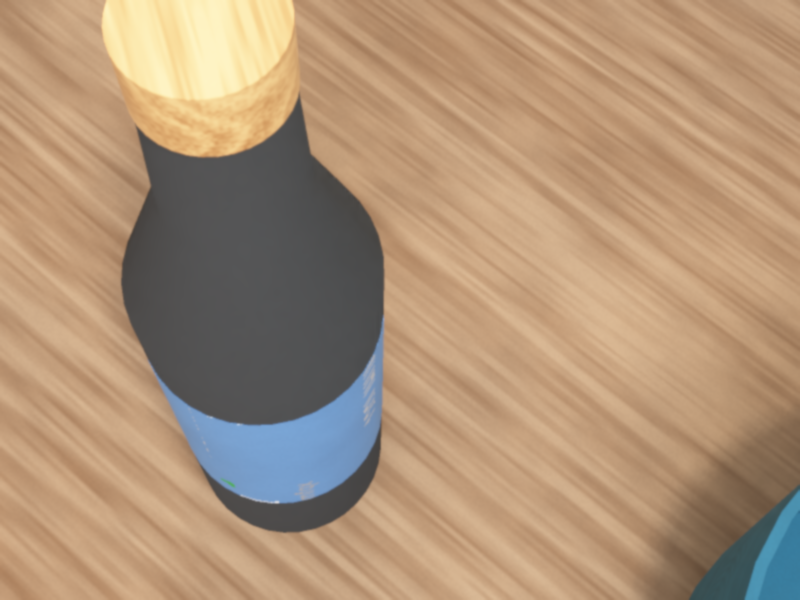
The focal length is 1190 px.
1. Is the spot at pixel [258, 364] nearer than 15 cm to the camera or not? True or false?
False.
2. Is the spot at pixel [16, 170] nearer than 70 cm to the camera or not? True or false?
True.
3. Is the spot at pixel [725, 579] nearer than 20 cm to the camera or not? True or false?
False.
